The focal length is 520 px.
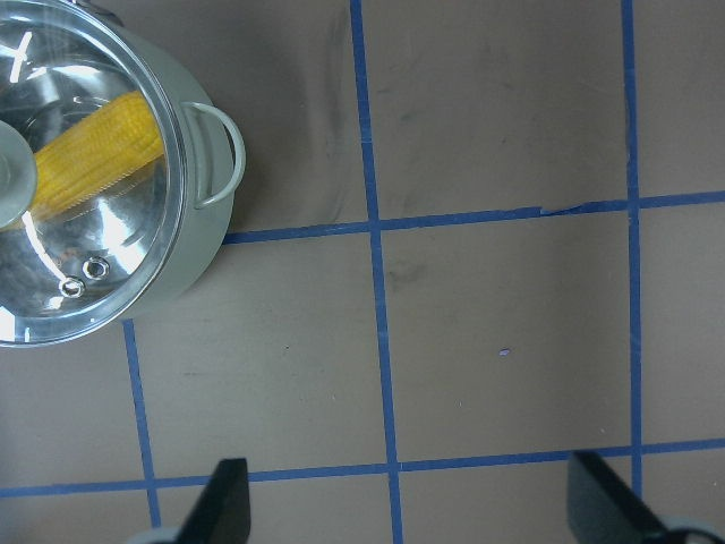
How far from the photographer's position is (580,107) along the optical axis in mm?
467

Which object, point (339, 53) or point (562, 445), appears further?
point (562, 445)

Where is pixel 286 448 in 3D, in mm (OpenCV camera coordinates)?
(-82, 178, 518)

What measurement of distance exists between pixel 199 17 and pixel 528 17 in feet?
0.951

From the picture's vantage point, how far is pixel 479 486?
518 mm

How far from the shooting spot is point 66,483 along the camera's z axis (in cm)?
52.9

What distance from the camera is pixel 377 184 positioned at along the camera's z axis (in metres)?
0.481

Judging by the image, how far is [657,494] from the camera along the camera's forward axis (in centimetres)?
51.6

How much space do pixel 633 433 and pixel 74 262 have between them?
0.538 metres

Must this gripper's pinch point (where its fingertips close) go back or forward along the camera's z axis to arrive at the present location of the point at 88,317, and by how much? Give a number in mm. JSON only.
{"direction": "forward", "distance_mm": 218}

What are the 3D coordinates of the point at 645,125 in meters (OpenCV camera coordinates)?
(0.247, -0.128, 0.468)

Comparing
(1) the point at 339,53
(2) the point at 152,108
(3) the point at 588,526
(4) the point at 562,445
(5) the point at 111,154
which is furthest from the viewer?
(4) the point at 562,445

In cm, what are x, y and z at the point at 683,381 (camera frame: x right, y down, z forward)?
(30.1, 10.8, 49.9)

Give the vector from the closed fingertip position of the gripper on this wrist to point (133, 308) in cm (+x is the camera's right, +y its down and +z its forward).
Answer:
(-18.8, -3.0, 23.3)

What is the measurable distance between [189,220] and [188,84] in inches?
4.40

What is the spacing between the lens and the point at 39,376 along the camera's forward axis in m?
0.514

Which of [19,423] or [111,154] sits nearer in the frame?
[111,154]

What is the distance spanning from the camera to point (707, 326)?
1.613ft

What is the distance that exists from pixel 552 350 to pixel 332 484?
0.253 meters

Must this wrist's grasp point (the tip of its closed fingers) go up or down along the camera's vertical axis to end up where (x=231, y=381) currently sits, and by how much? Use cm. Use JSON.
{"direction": "down", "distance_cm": 5.0}

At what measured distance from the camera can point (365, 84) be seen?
469 millimetres

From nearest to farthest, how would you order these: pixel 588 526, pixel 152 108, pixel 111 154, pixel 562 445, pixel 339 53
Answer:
pixel 588 526 < pixel 152 108 < pixel 111 154 < pixel 339 53 < pixel 562 445

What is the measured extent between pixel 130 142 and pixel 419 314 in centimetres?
28.5

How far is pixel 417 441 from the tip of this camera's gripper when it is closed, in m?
0.372

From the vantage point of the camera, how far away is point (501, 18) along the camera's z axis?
0.458 metres

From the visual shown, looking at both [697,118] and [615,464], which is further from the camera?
[615,464]

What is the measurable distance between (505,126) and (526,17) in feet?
0.309
